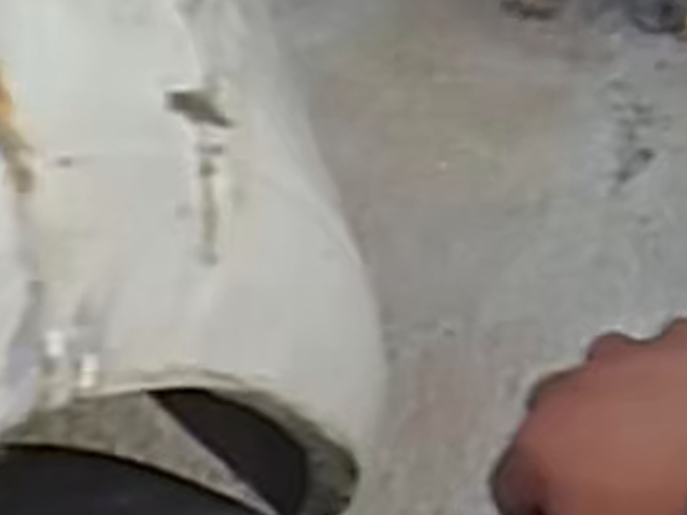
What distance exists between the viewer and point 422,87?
1.104m

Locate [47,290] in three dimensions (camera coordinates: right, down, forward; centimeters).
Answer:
(-5.8, 0.6, 32.6)

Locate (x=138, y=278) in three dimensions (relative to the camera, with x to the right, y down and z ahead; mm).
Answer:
(-45, 5, 364)

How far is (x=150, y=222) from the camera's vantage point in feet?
1.208

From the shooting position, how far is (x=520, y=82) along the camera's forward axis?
1096mm

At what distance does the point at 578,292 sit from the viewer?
981mm

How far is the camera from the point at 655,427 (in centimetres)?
50.4

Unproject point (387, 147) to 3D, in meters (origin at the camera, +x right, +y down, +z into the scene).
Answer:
(0.031, -0.074, 1.070)

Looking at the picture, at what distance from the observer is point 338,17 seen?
1167 mm

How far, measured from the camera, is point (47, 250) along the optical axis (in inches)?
12.79

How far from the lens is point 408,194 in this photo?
3.427ft

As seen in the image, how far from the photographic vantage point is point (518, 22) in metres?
1.137
